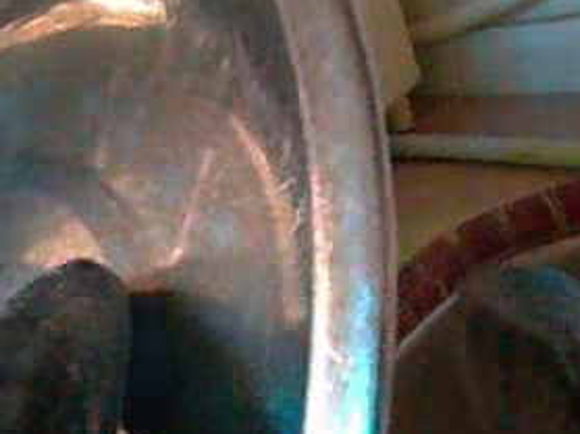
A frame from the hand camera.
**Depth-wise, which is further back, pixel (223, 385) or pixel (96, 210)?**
pixel (96, 210)

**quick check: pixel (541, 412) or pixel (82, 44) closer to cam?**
pixel (541, 412)

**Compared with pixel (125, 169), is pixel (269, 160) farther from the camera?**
nope

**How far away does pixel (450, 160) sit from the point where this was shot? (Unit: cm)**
38.2 centimetres

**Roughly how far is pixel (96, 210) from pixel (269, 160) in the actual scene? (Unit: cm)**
3.8 centimetres

